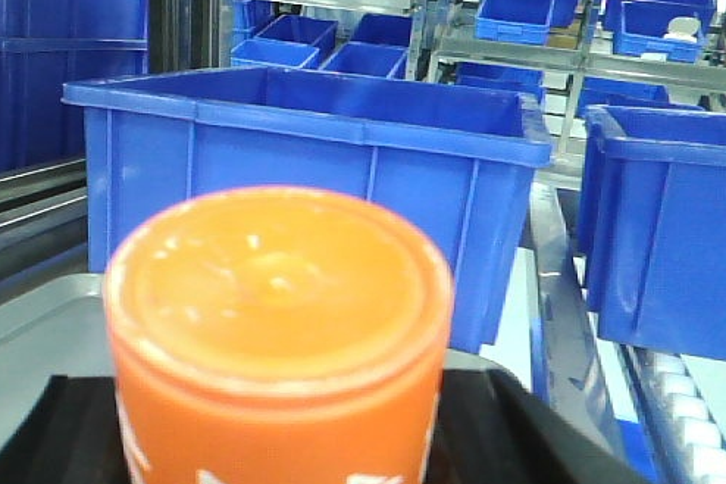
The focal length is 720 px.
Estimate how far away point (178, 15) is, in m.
0.986
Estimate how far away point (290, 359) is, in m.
0.081
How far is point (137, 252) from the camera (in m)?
0.098
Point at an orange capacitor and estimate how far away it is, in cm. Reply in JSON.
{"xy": [278, 334], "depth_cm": 8.4}
